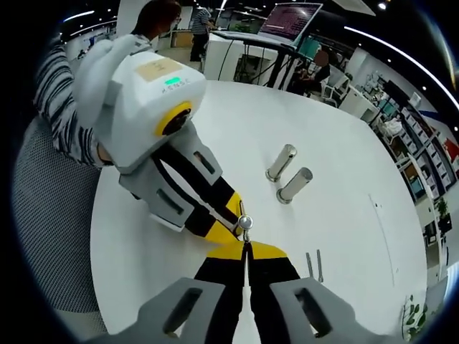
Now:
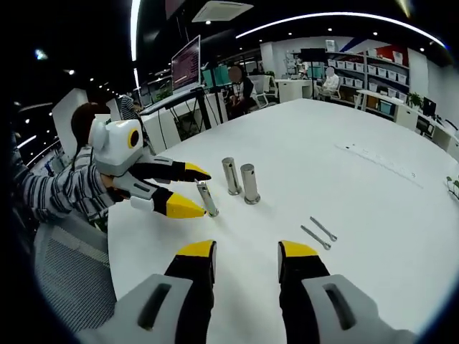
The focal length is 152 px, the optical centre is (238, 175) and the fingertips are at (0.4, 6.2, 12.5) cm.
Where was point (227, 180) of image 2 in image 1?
[275, 162]
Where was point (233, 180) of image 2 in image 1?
[280, 167]
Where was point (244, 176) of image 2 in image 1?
[296, 177]
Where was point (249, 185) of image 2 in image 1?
[292, 187]
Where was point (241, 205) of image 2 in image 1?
[272, 195]
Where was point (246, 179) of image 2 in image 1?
[295, 180]
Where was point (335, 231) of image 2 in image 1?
[325, 274]
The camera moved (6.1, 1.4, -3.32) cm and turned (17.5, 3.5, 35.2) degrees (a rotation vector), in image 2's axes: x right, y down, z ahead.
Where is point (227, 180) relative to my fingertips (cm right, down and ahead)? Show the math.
In image 1: (275, 162)
Lens distortion: small
With the camera's turn undone = (275, 162) rotated by (-17.5, -3.5, -35.2) degrees = (266, 190)
Disparity in x = 266 - 227 = 39 px
Pixels from centre = 266 - 238 = 28 px
Depth = (focal length * move right - pixels from centre * move ahead) / disparity = (152 * 6.1 - 28 * (-3.32)) / 39 = (927.2 - (-92.96)) / 39 = 1020.16 / 39 = 26.2 cm
Right of the camera = (x - centre x) * depth / focal length = (227 - 238) * 26.2 / 152 = -1.9 cm
Down from the camera = (y - centre y) * depth / focal length = (180 - 175) * 26.2 / 152 = 0.9 cm
Offset = (right, down, depth) - fingertips = (-1.9, 0.9, 26.2) - (0.4, 6.2, 12.5) = (-2.3, -5.3, 13.7) cm
If I closed now, would that point be between the fingertips? no
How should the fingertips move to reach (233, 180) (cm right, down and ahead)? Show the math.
In image 1: (280, 167)
Lens distortion: small
With the camera's turn undone = (280, 167) rotated by (-17.5, -3.5, -35.2) degrees = (273, 191)
Disparity in x = 273 - 233 = 40 px
Pixels from centre = 273 - 238 = 35 px
Depth = (focal length * move right - pixels from centre * move ahead) / disparity = (152 * 6.1 - 35 * (-3.32)) / 40 = (927.2 - (-116.2)) / 40 = 1043.4 / 40 = 26.1 cm
Right of the camera ~ -0.9 cm
Down from the camera ~ 1.0 cm
Offset = (right, down, depth) - fingertips = (-0.9, 1.0, 26.1) - (0.4, 6.2, 12.5) = (-1.3, -5.2, 13.6) cm
If I closed now, would that point be between the fingertips? no
